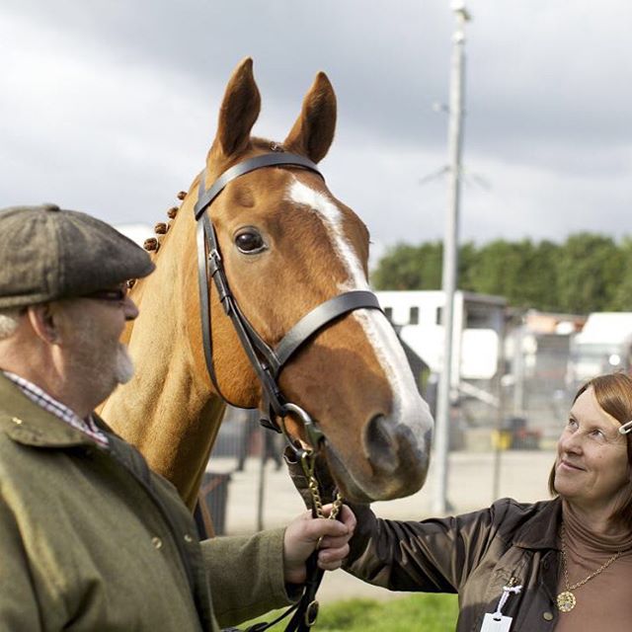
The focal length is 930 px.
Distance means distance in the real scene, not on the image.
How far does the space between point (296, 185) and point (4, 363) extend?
47.7 inches

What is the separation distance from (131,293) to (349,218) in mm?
932

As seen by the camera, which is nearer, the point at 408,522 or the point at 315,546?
the point at 315,546

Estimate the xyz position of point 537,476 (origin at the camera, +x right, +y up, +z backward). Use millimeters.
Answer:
(3465, -2508, -14484)

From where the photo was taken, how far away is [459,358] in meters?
20.3

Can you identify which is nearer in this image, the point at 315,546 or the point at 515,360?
the point at 315,546

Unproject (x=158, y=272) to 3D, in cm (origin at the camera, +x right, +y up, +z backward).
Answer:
(-52, 15, -307)

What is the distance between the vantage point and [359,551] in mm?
3012

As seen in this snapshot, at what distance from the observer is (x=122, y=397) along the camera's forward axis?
9.70 feet

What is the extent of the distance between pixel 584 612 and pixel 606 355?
16035 millimetres

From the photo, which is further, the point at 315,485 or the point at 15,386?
the point at 315,485

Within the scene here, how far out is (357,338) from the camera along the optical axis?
7.86ft

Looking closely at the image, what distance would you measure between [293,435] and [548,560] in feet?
3.19

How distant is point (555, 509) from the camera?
3045 millimetres

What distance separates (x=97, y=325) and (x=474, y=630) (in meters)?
1.67

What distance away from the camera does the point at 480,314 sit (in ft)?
114

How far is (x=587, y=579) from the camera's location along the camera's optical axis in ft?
9.30

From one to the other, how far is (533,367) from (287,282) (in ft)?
68.7

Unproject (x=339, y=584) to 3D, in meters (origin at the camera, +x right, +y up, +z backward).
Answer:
(0.21, -2.39, -8.27)

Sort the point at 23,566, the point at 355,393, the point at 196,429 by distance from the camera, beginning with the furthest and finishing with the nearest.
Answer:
the point at 196,429
the point at 355,393
the point at 23,566

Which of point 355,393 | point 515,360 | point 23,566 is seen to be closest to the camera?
point 23,566

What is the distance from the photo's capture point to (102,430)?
196cm

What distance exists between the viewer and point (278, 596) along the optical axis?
2287mm
